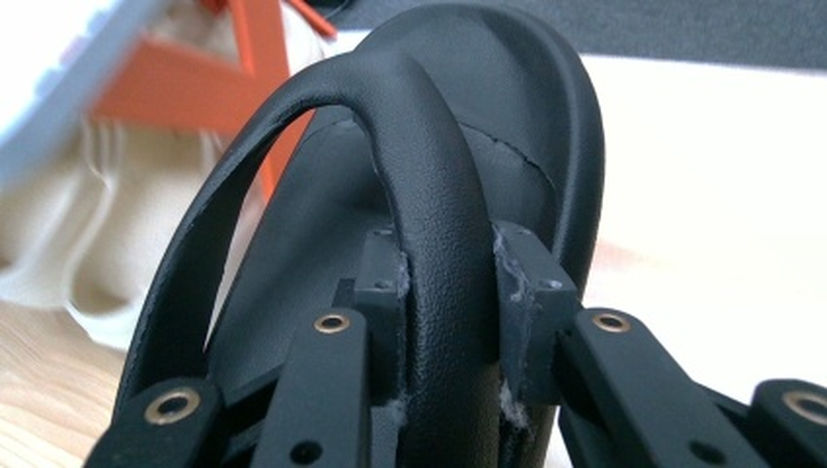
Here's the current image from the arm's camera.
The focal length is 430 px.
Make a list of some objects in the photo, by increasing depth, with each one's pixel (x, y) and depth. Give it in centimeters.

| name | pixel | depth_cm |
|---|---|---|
| orange rack | [162, 84] | 16.2 |
| white shoe | [157, 176] | 26.6 |
| white shoe | [43, 217] | 28.7 |

